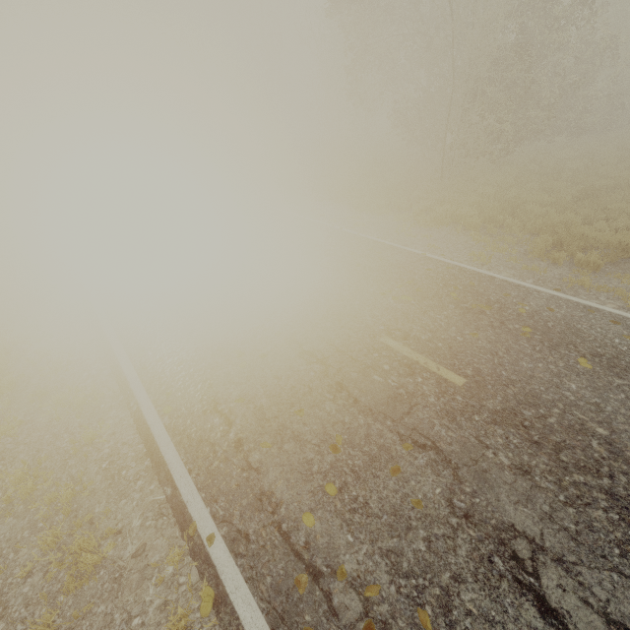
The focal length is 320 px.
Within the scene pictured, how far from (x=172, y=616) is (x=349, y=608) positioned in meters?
1.56

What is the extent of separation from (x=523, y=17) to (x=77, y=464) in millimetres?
18598

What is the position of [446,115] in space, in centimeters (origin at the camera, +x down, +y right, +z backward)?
(-1101, 726, -1741)

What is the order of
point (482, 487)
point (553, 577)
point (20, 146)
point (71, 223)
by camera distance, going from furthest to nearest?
1. point (20, 146)
2. point (71, 223)
3. point (482, 487)
4. point (553, 577)

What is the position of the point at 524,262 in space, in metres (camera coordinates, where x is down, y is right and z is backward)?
(-1.32, 5.26, -7.91)

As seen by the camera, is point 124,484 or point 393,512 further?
point 124,484

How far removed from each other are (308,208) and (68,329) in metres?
9.51

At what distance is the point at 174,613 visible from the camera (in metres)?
2.94

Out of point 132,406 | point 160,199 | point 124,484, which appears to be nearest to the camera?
point 124,484

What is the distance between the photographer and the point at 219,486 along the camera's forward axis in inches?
147

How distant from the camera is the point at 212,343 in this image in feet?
19.4

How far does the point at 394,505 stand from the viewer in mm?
3338

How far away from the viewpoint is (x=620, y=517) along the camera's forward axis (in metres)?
3.04

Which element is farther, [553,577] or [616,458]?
[616,458]

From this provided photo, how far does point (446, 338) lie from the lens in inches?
212

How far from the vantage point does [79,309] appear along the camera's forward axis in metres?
7.82

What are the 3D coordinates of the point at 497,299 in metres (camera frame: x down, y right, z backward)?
(-0.30, 3.65, -6.29)

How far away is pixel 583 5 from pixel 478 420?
1785 cm

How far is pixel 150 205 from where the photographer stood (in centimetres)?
1500

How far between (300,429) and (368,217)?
9.44 m

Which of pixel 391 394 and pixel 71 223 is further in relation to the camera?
pixel 71 223

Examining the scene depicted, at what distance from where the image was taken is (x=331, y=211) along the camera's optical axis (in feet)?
41.9

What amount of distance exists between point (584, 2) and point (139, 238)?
63.9 ft
